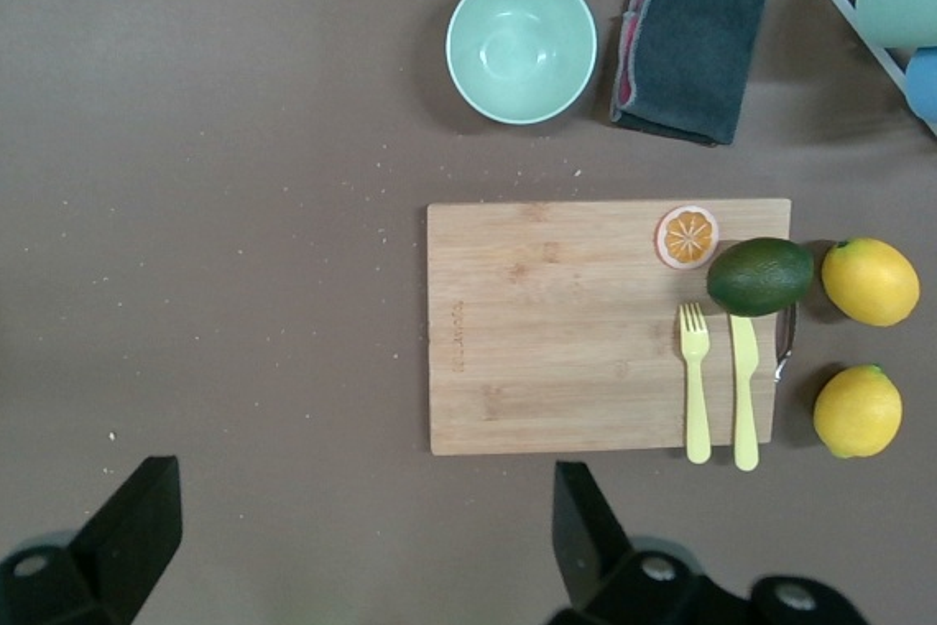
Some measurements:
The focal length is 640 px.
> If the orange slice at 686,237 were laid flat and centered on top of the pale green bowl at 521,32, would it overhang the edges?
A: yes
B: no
B
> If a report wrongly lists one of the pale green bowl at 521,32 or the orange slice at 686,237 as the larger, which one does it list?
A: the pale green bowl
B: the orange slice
B
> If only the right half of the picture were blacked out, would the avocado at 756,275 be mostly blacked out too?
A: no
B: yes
B
